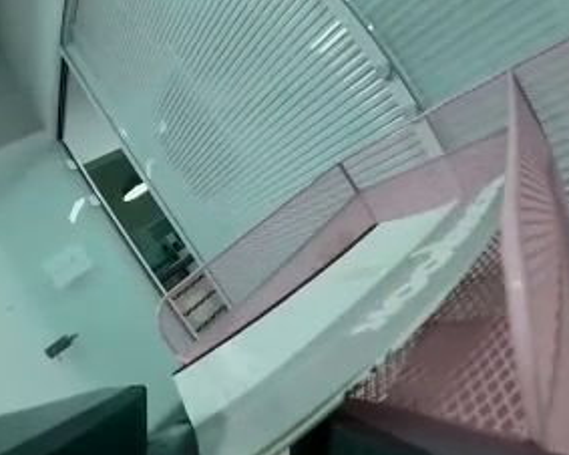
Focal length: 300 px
The camera sees the spot at <103, 57> at a depth of 106.6 cm.
In this image, the depth of the spot at <95, 103> is roughly 123.0 cm.
The estimated distance from the spot at <280, 31> to the spot at <33, 25> is 158.5 cm.
The depth at the spot at <244, 21> is 69.8 cm.
Ranking the spot at <399, 1> and the spot at <33, 25> by depth, the farther comes out as the spot at <33, 25>.
Measured in 3D, the distance from the spot at <244, 21> to the spot at <103, 57> is 78.6 cm.
The real-world distance between the spot at <399, 1> and the spot at <362, 115> is approximately 24.6 cm.
